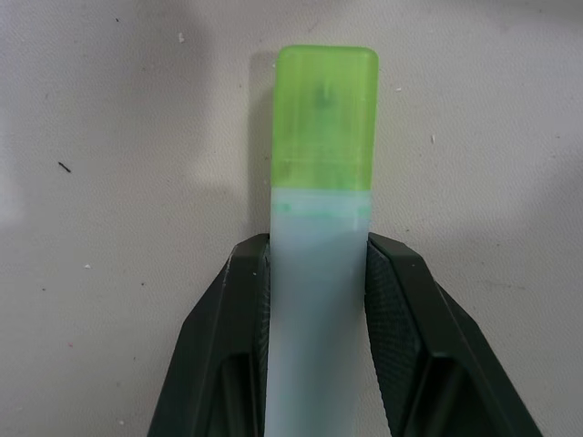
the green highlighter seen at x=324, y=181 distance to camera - 8.7 cm
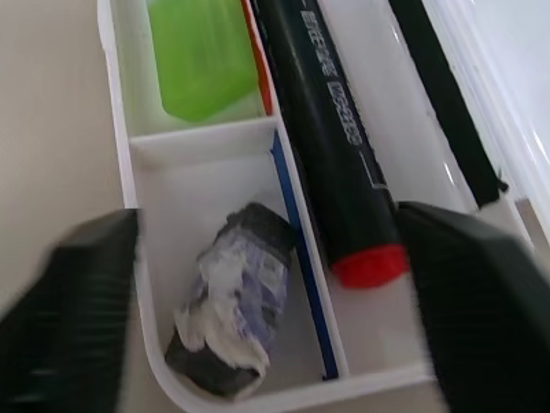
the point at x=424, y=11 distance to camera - 14.6 cm
